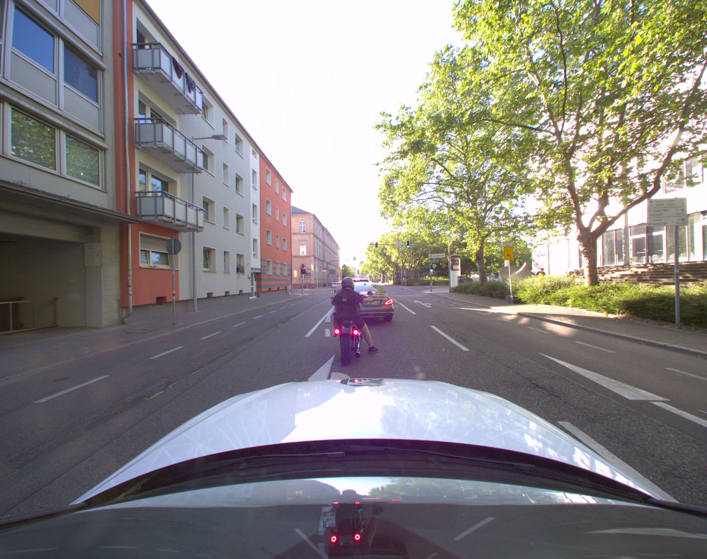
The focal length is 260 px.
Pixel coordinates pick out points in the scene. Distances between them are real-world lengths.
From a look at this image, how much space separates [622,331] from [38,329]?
17.6 meters

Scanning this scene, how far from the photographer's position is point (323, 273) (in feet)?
199

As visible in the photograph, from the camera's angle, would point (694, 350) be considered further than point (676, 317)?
No

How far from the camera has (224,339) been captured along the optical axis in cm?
734

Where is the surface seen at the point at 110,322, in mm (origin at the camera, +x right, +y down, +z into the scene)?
(-8534, 1501, 9104)

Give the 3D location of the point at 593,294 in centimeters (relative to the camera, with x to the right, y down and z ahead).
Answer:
(922, 64, 1037)

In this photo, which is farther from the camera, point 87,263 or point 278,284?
point 278,284

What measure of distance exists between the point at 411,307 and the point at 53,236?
1388 centimetres

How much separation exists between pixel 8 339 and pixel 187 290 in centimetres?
596

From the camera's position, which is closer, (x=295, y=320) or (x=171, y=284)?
(x=295, y=320)

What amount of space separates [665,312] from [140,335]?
51.8ft

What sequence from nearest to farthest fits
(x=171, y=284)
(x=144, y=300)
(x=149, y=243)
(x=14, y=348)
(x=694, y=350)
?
(x=694, y=350) < (x=14, y=348) < (x=144, y=300) < (x=149, y=243) < (x=171, y=284)

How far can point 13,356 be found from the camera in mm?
5790

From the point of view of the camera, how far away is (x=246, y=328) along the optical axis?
8953 millimetres

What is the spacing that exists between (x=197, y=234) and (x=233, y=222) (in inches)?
161

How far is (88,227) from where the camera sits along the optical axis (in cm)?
896

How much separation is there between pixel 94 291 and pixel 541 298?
721 inches

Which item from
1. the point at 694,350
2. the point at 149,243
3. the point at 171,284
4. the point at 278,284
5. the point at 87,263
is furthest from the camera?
the point at 278,284

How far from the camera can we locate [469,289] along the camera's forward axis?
2152 cm

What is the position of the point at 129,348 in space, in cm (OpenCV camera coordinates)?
(-573, 175, 662)

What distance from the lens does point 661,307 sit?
310 inches

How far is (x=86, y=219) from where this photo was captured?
837 cm

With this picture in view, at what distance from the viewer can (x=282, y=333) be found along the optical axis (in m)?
7.85
